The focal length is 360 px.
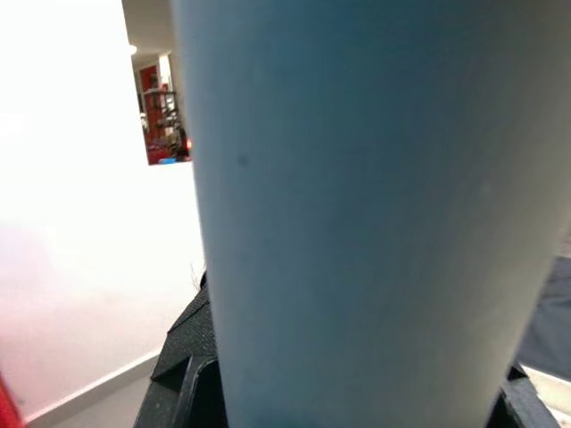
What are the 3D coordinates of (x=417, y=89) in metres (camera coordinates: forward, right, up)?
(0.045, 0.017, 0.015)

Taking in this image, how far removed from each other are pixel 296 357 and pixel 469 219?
0.034 m

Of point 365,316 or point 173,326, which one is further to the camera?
point 173,326

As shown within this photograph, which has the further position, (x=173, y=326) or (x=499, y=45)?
(x=173, y=326)

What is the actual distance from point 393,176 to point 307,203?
0.49 inches

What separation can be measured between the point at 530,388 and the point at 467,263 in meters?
0.035

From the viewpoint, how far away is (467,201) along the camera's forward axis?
0.162ft

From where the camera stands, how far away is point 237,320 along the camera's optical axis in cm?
6.2

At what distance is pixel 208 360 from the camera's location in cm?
6.7

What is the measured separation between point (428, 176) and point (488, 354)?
3.4 cm

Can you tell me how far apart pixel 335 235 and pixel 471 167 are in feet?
0.067

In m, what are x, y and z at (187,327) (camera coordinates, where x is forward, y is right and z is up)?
(0.076, -0.020, -0.025)

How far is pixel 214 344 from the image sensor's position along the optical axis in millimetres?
69

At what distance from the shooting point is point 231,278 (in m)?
0.061

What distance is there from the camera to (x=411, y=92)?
0.147 feet

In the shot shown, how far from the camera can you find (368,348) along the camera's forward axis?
5.6 centimetres

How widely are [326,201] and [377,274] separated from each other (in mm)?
13

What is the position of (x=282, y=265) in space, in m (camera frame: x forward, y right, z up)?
(0.055, 0.000, -0.009)

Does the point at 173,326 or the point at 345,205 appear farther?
the point at 173,326

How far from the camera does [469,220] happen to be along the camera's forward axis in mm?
50

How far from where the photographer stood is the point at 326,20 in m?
0.044
